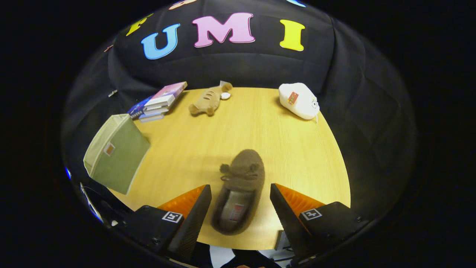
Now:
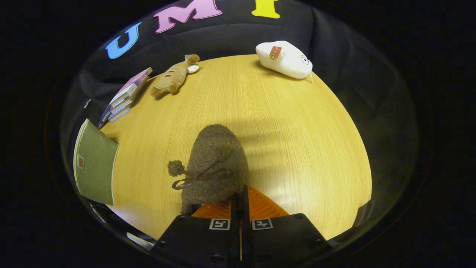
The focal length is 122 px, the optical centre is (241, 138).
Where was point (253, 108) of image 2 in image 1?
[270, 141]
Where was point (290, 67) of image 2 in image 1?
[302, 111]
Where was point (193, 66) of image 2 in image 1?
[225, 93]
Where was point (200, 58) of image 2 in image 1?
[233, 86]
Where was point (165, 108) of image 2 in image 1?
[201, 126]
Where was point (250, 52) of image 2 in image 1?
[272, 86]
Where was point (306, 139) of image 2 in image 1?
[302, 166]
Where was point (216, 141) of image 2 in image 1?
[251, 160]
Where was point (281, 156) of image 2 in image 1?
[283, 175]
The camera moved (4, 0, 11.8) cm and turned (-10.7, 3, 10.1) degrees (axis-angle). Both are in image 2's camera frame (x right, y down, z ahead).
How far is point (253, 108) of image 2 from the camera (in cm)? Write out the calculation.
Same point in image 1: (270, 141)
Lens distortion: too large to triangulate
Depth ≈ 26.5 cm
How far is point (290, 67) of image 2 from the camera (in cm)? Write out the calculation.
Same point in image 1: (302, 111)
Lens distortion: too large to triangulate
Depth ≈ 25.7 cm
